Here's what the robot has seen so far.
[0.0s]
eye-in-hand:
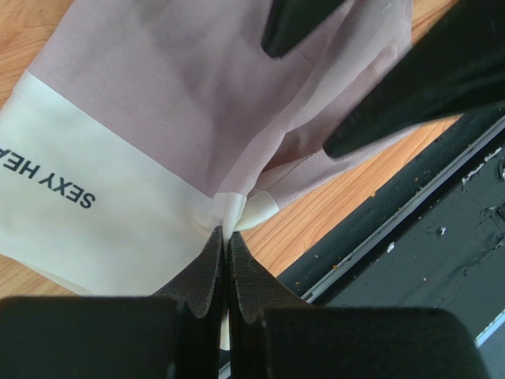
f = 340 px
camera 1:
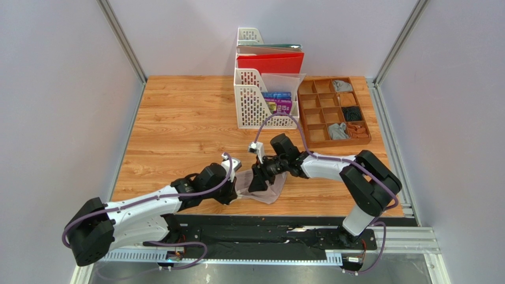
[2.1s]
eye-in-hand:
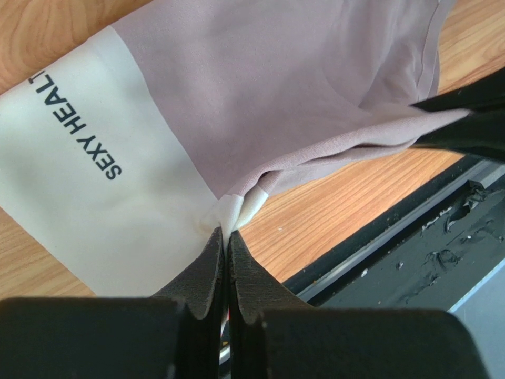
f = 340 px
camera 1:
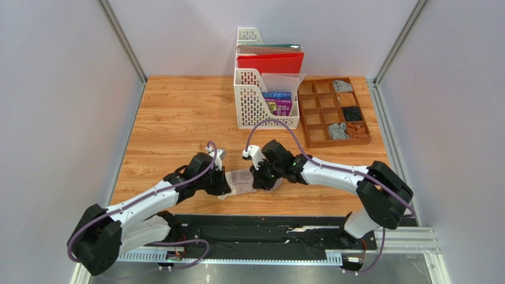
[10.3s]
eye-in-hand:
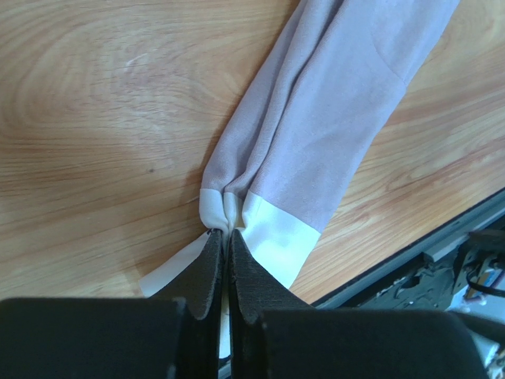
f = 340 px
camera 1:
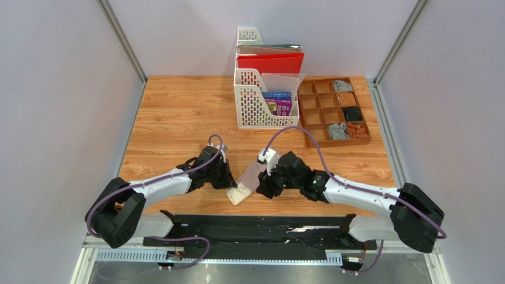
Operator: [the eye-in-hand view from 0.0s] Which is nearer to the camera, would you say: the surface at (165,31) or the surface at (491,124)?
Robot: surface at (165,31)
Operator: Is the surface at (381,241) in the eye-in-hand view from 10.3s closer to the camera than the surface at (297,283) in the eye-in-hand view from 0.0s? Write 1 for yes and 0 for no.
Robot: 0
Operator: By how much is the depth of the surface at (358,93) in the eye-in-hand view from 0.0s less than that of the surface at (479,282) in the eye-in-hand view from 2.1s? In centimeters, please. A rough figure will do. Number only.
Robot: 18
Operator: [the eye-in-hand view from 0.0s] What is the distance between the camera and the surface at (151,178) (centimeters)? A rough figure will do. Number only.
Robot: 16
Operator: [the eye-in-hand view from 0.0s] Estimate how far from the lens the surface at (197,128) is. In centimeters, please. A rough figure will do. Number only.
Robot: 17
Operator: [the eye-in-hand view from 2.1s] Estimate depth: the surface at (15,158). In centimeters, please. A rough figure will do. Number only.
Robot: 13
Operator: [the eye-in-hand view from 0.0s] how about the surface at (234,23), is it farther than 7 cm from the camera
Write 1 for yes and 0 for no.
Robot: 1
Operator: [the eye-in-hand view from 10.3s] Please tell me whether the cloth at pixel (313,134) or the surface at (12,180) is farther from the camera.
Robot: cloth at pixel (313,134)
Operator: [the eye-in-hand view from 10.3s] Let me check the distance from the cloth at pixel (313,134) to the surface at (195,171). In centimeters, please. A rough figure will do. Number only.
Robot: 6
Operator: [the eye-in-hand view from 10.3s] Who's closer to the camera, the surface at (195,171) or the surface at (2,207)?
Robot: surface at (2,207)
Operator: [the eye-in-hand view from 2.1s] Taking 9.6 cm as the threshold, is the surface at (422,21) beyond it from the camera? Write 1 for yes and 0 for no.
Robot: 1
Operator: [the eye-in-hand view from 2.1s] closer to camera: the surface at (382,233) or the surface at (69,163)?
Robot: surface at (69,163)
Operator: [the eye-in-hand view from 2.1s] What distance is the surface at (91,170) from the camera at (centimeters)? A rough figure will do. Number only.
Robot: 15
